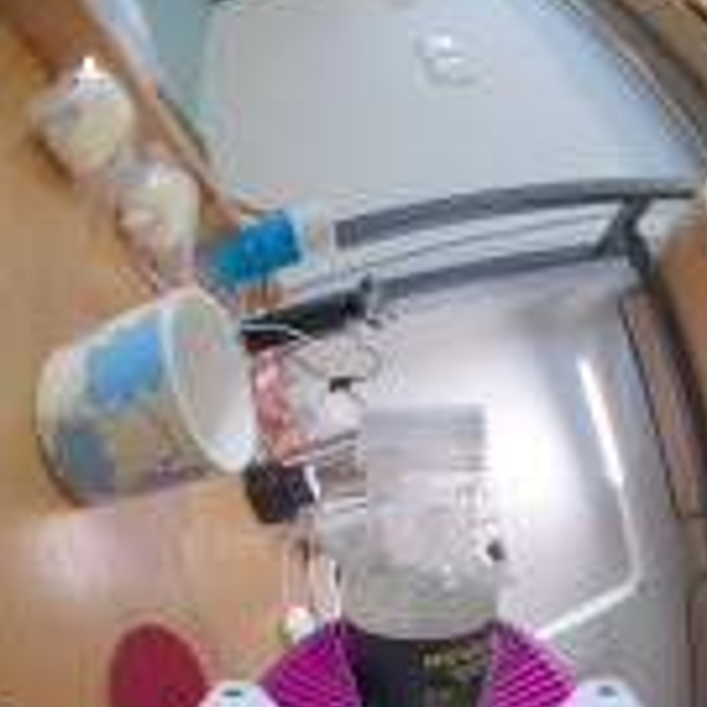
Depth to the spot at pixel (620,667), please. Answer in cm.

46.8cm, roughly.

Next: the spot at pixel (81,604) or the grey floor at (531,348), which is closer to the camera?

The spot at pixel (81,604) is in front.

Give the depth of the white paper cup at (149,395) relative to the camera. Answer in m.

Maybe 0.153m.

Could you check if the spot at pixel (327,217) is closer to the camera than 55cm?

yes

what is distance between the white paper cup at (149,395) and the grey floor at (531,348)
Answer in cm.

They're about 56.4cm apart.

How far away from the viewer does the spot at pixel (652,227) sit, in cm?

I'd say 61.4cm.

